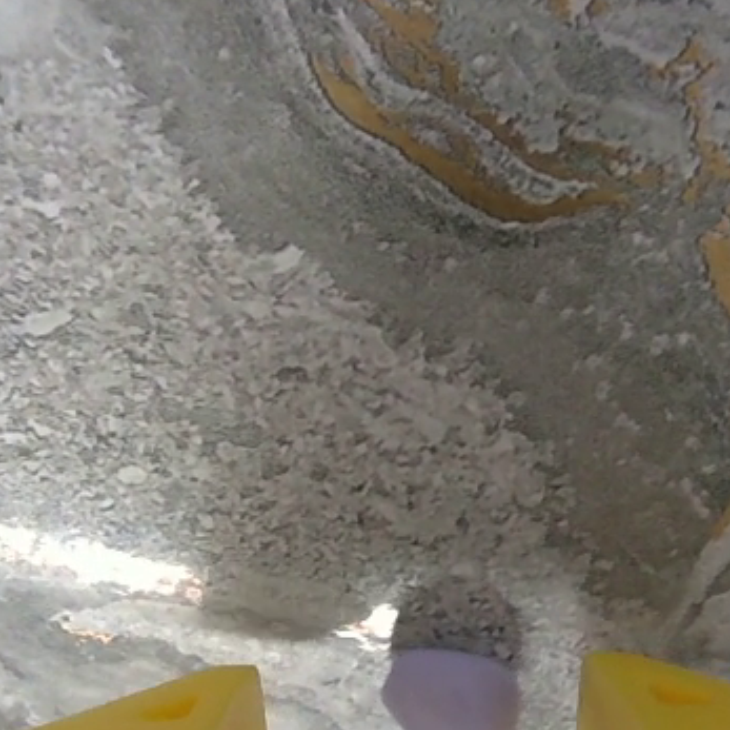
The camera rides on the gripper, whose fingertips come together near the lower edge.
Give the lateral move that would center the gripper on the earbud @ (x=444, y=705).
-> 3 mm right
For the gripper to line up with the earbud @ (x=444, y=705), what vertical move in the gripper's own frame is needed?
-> 5 mm down
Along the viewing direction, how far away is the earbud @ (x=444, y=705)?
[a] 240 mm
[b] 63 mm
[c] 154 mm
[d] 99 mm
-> d
